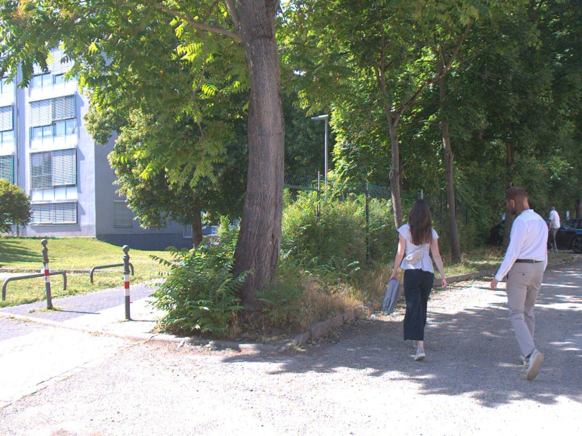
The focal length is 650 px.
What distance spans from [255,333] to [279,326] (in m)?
0.32

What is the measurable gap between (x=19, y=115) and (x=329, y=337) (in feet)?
129

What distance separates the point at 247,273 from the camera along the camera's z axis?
7.91 m

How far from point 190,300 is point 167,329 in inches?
24.3

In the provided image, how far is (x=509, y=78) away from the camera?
16543 mm

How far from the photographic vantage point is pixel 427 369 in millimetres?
6505

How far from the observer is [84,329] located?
8.84 meters

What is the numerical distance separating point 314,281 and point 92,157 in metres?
31.8

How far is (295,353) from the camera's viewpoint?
714cm

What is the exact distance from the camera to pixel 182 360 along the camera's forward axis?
7131 mm

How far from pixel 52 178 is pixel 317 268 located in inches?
1362

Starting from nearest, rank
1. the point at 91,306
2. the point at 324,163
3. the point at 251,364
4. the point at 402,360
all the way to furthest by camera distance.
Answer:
the point at 402,360, the point at 251,364, the point at 91,306, the point at 324,163

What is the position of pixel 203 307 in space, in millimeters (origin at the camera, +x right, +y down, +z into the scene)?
(-1003, 981, 7509)

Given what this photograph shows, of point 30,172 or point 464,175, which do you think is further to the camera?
point 30,172

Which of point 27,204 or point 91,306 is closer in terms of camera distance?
point 91,306

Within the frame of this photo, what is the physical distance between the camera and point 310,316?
8097 millimetres

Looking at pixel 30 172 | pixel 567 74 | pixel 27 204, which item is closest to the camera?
pixel 567 74

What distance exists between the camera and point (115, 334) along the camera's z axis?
8.35m

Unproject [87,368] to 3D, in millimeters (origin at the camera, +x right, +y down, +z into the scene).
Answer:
(-2096, 1484, 6749)

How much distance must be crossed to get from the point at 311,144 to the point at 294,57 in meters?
13.7

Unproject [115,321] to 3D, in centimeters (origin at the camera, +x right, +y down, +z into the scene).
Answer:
(-252, 142, 938)

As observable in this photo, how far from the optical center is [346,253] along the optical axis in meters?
12.7
